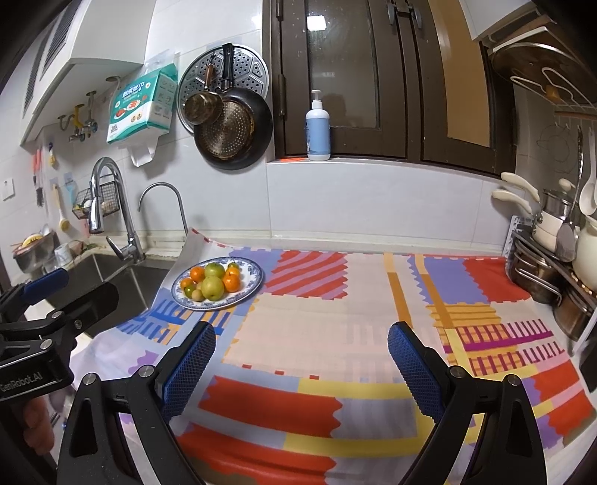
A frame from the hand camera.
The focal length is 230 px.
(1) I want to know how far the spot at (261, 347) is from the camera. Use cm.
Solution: Approximately 34 cm.
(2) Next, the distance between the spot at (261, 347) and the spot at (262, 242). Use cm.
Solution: Around 36 cm, point to point.
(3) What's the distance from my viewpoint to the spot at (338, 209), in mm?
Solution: It's about 574 mm away.
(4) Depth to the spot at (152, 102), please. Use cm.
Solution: About 41 cm.
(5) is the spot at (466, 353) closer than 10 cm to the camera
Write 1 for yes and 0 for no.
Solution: 0
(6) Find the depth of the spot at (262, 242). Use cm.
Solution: Looks like 64 cm.
